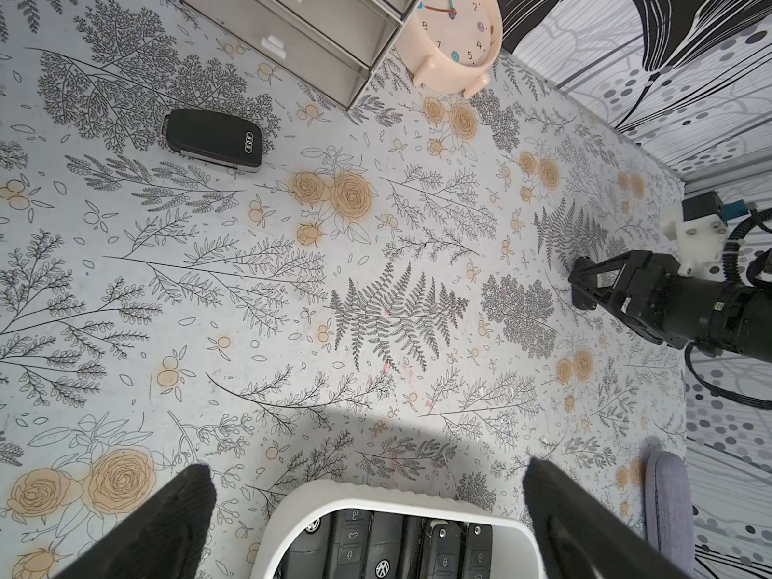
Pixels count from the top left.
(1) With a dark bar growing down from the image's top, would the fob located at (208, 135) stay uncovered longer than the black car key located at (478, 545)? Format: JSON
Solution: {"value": "no"}
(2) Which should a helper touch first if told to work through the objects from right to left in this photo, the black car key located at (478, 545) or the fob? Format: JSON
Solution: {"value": "the black car key"}
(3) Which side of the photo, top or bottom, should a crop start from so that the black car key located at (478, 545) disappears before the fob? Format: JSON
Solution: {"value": "bottom"}
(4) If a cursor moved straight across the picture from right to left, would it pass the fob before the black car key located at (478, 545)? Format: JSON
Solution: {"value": "no"}
